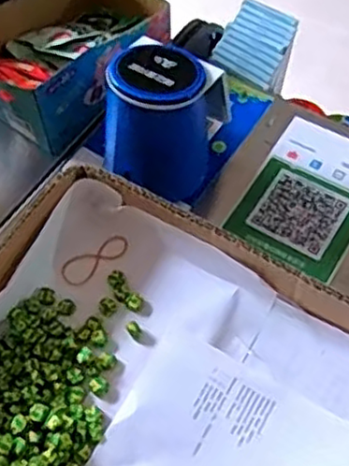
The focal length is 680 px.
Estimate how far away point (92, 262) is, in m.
0.533
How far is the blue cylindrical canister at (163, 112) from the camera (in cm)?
55.8
